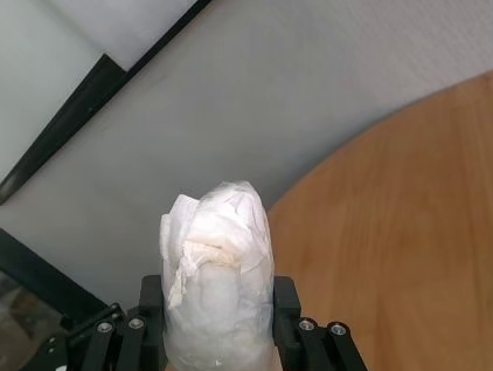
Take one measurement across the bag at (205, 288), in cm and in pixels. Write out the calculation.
True size ≈ 3.6 cm
Edges: (164, 293), (272, 281)
Apparent size = sqrt((272 - 164)^2 + (293 - 281)^2) = 109 px
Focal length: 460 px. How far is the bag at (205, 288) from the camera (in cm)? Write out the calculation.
Distance from the camera = focal length * true size / apparent size = 460 * 3.6 / 109 = 15.2 cm
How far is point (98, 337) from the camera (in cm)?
13.8
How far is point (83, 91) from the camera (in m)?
0.848
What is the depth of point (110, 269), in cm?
179.2
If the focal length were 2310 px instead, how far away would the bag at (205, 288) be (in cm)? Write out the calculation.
Distance from the camera = focal length * true size / apparent size = 2310 * 3.6 / 109 = 76.3 cm
